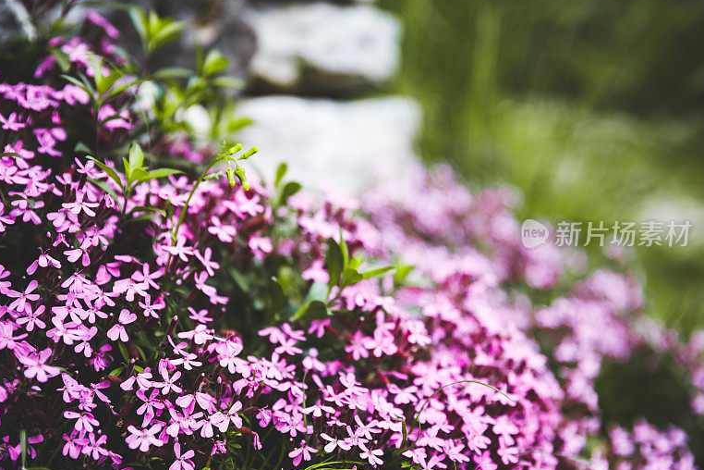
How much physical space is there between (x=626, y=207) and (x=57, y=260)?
3.36 metres

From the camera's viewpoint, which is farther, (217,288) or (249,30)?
(249,30)

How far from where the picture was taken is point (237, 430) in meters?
1.07

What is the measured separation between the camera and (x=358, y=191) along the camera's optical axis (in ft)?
9.01

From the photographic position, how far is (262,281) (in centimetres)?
138

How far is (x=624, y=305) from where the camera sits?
2309mm

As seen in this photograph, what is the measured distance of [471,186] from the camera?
317 cm

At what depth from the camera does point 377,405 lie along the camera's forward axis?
1.10 meters

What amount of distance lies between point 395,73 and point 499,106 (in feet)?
2.57

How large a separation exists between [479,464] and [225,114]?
1586 millimetres

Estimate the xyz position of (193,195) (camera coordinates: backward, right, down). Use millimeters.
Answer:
(-1254, -399, -99)

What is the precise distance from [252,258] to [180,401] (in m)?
0.46

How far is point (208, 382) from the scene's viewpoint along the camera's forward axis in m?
1.03

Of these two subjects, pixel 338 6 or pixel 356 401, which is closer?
pixel 356 401

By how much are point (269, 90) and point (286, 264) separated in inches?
67.2

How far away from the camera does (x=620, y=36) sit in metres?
3.79

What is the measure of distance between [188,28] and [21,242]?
133cm

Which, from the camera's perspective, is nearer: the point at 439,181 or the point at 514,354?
the point at 514,354

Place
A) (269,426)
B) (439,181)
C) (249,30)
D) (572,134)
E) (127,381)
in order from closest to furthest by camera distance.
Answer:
(127,381) < (269,426) < (249,30) < (439,181) < (572,134)

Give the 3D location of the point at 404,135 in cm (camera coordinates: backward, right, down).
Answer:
(-327, 34, -66)

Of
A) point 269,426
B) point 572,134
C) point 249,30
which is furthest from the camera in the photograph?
point 572,134

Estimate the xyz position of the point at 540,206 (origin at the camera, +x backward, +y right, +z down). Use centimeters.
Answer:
(-310, 118, -18)

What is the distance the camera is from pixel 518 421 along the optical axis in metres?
1.24
